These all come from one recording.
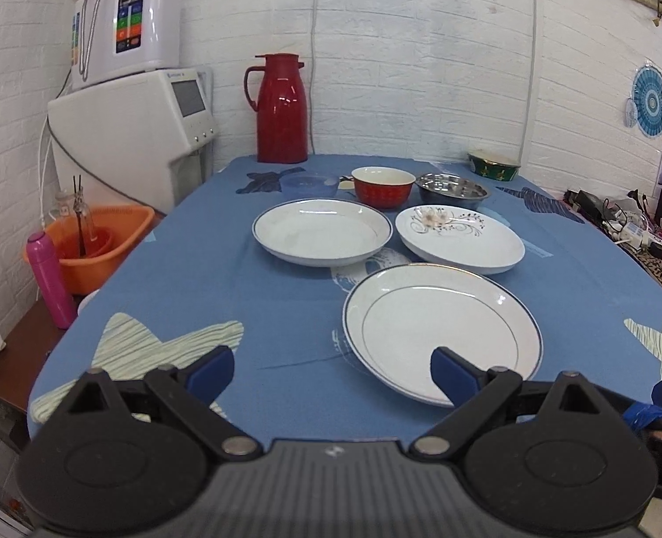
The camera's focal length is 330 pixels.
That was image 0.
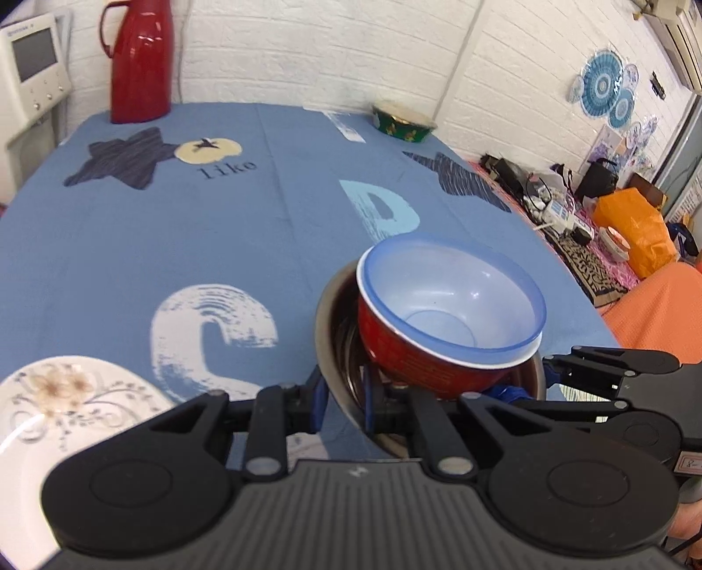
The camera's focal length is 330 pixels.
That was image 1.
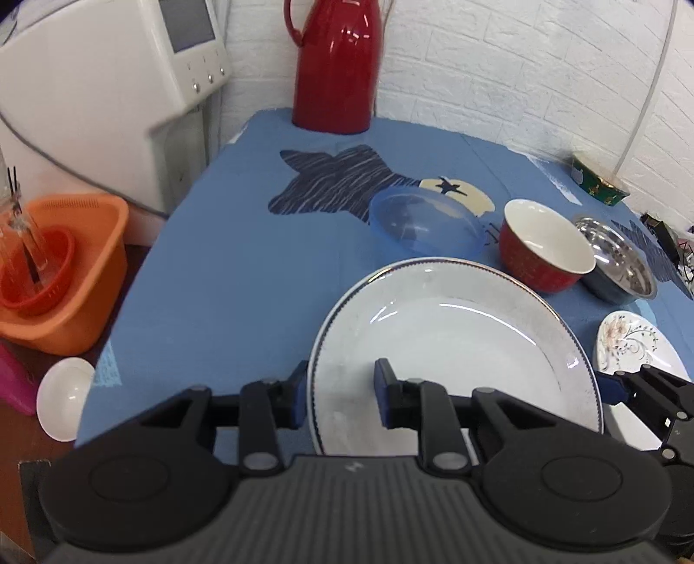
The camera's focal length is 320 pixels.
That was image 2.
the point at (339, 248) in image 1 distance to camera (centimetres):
34.3
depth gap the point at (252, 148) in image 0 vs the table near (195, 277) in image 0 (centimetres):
53.9
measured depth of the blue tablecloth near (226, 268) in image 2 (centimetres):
24.5
